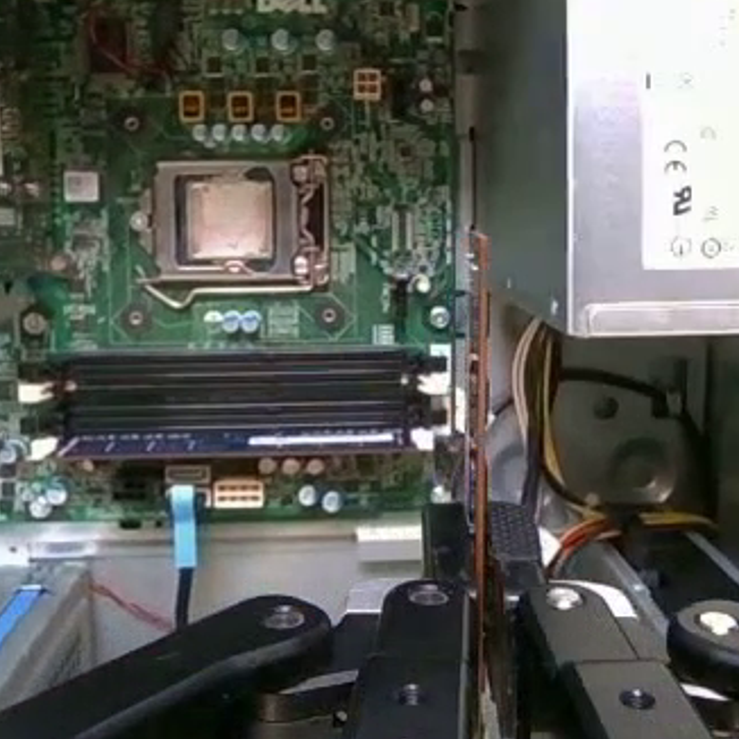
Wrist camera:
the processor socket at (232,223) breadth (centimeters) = 4.7
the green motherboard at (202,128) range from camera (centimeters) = 33.9
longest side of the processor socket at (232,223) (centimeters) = 6.7
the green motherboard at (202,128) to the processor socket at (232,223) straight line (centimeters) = 3.8
